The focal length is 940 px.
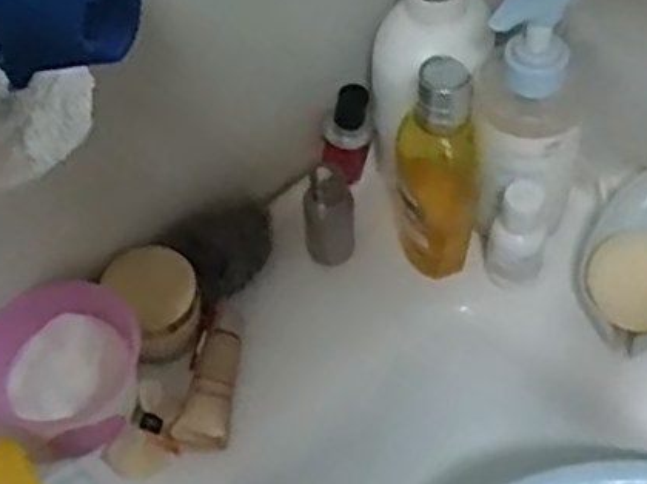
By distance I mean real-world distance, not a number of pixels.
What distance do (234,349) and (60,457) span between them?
12.2cm

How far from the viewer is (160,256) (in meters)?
0.575

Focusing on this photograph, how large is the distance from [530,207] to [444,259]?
68 mm

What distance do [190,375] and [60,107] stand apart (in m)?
0.232

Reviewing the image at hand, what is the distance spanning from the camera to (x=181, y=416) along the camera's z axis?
0.552 metres

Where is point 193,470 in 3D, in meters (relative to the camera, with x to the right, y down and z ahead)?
(-0.074, 0.131, 0.540)

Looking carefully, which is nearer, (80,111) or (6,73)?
(6,73)

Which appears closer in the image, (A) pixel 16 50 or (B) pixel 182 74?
(A) pixel 16 50

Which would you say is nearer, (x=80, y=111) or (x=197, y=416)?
(x=80, y=111)

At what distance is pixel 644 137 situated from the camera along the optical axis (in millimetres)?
585

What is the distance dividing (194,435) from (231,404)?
0.030 m

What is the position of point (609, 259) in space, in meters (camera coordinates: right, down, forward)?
(0.170, 0.010, 0.565)

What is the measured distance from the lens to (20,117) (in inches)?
14.73

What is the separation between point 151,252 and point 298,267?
100mm

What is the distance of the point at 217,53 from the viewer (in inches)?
23.00

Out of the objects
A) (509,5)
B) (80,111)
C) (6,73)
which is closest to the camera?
(6,73)

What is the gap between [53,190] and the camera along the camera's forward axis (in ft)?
1.732

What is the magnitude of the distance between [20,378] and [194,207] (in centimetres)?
15.2

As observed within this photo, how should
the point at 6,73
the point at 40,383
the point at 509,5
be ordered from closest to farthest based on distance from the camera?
the point at 6,73 → the point at 509,5 → the point at 40,383

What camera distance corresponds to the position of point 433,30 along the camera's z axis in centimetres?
55.3

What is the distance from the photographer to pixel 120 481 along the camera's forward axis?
1.712ft

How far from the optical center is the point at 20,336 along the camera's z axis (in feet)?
1.769

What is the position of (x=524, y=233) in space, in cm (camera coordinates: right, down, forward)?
(12.0, -0.5, 56.6)
